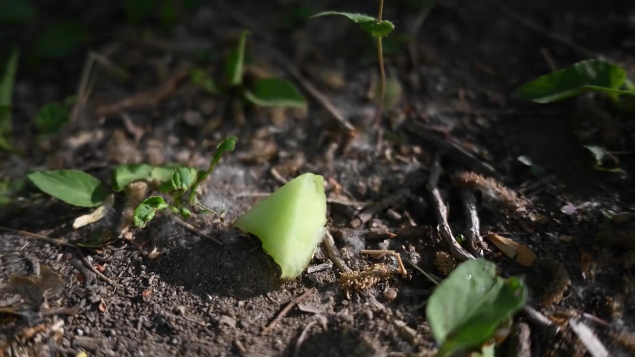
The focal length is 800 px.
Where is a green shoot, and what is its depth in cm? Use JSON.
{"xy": [215, 160], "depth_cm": 29.0}
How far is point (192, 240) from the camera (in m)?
0.285
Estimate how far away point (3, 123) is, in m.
0.330
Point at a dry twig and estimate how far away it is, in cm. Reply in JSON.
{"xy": [443, 214], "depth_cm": 28.8}
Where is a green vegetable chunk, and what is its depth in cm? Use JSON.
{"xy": [289, 222], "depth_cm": 27.1}
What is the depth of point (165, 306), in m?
0.267
